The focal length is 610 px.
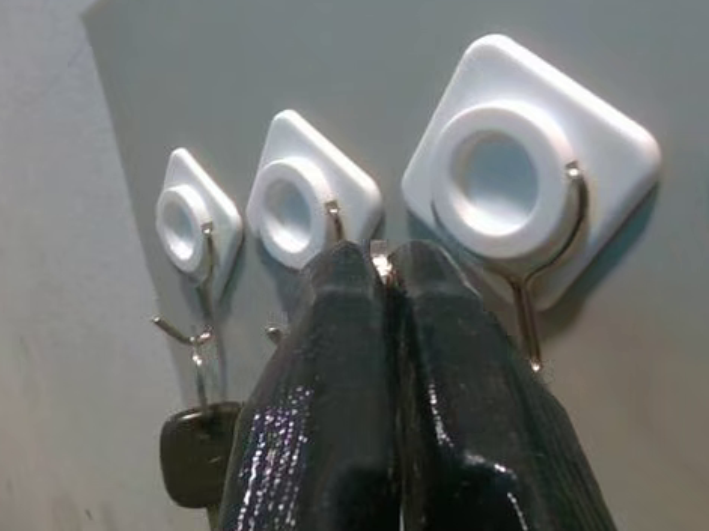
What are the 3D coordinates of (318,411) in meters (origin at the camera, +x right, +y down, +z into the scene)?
(-0.004, 0.015, 0.062)

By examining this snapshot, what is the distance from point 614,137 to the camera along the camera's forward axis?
100 mm

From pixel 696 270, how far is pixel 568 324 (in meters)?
0.025

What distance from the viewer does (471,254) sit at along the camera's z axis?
0.406ft

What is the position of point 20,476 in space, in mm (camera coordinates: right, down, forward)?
(-318, 200, 571)

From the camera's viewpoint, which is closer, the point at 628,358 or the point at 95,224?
the point at 628,358

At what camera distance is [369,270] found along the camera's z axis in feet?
0.295

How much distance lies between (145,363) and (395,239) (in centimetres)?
18.3

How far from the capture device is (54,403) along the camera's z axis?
42.5 cm

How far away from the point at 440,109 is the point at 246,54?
0.242 feet

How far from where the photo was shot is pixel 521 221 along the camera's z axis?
0.113 meters

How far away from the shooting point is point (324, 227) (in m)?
0.151

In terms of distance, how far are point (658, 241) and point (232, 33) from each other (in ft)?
0.417

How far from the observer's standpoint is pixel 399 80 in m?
0.129

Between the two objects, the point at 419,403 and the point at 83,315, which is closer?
the point at 419,403

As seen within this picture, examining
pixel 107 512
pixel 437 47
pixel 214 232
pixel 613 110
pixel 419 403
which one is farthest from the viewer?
pixel 107 512

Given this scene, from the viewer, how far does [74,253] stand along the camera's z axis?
32.3 centimetres

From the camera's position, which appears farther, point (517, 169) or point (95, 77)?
point (95, 77)

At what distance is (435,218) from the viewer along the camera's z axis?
12.9 cm

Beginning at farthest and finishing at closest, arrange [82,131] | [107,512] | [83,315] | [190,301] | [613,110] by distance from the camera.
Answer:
[107,512], [83,315], [82,131], [190,301], [613,110]

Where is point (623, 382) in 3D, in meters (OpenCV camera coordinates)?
(0.048, 0.021, 0.111)

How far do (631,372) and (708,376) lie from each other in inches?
0.48

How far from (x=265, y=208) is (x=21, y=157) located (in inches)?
10.24
